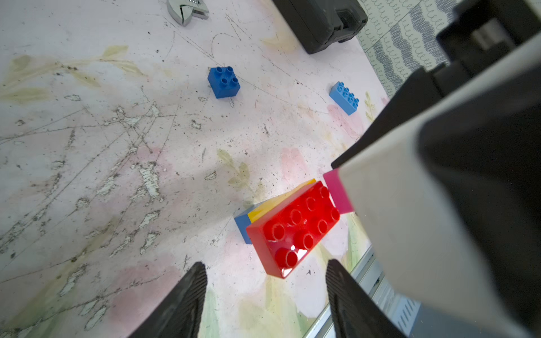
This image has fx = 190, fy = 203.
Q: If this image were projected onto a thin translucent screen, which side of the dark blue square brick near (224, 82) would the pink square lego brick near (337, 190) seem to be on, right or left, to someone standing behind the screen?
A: Left.
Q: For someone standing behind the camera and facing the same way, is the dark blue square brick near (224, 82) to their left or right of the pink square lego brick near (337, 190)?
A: Left.
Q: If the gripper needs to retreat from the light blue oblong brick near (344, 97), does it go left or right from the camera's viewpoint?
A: Left.
